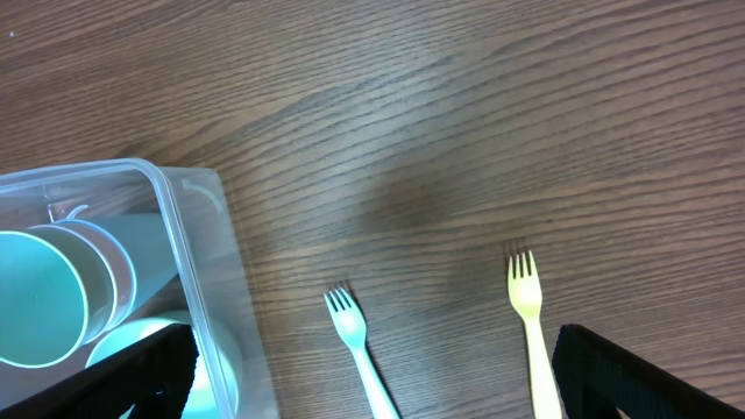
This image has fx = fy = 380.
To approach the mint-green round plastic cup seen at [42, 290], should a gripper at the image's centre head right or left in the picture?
left
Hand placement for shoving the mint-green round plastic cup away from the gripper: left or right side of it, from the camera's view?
right
